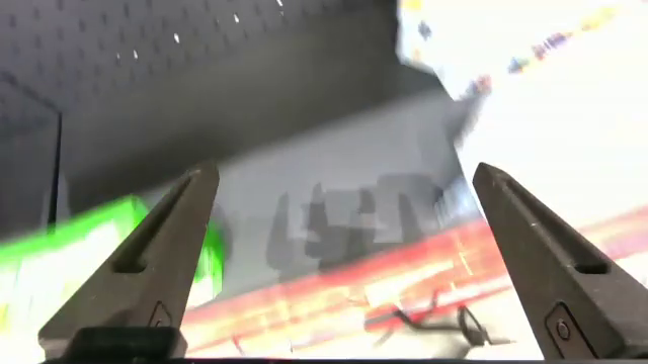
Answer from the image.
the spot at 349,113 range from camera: 34.8 centimetres
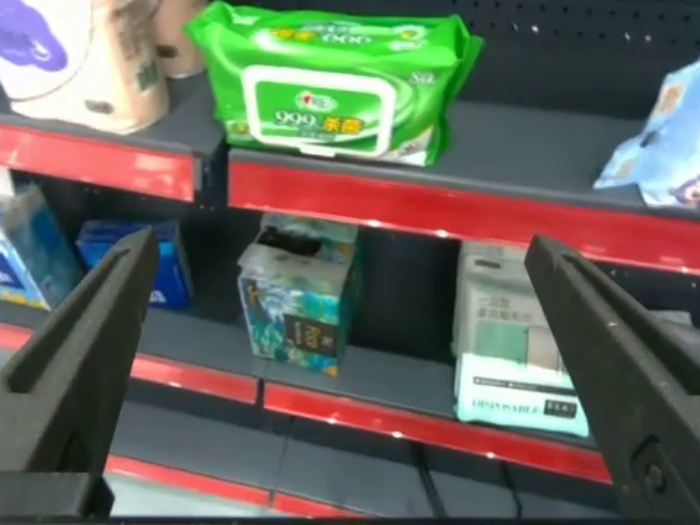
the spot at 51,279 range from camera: 70.8 centimetres
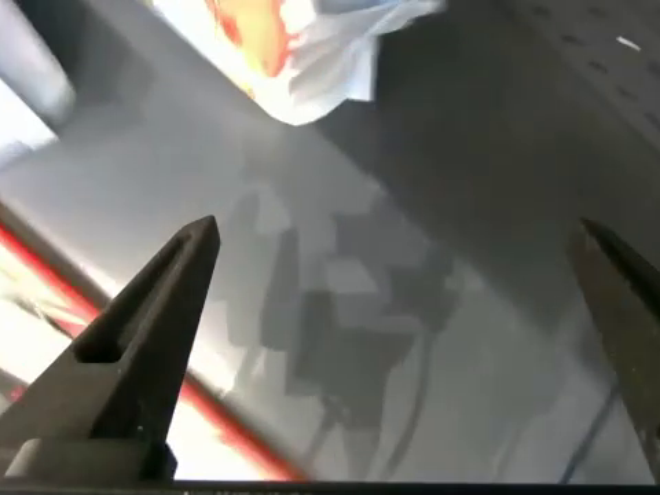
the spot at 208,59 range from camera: 25.0 centimetres
